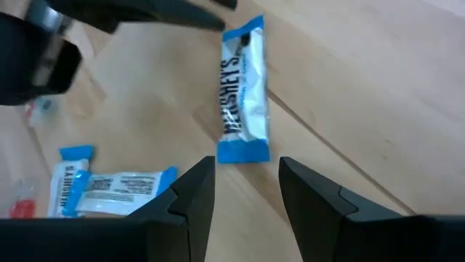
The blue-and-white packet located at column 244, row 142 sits 0.03 metres from the gripper's fingertips.
